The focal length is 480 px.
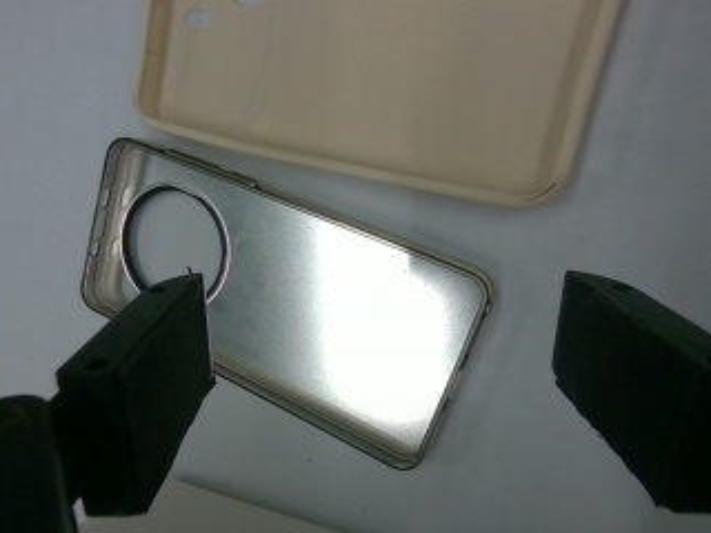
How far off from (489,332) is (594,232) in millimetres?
46

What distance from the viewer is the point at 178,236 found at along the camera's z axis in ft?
0.679

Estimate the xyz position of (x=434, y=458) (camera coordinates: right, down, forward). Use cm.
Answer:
(2.9, 7.1, 17.8)

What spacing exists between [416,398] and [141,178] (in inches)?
5.91

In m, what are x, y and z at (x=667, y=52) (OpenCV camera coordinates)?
(0.090, -0.062, 0.141)

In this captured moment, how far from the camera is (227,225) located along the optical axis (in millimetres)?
198

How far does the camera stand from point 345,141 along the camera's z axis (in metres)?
0.175

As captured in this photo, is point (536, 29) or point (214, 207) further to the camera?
point (214, 207)

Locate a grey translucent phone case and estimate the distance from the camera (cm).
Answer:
(341, 334), 18.6 cm

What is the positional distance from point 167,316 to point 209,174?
0.127m

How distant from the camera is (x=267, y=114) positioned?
0.605 feet

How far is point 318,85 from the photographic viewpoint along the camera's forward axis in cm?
17.6

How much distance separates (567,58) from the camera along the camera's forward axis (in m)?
0.148

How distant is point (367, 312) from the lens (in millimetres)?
181

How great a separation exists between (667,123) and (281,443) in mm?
178

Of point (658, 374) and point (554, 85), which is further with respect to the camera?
point (554, 85)

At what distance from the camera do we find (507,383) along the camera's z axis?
0.546 feet

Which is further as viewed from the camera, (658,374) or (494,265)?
(494,265)
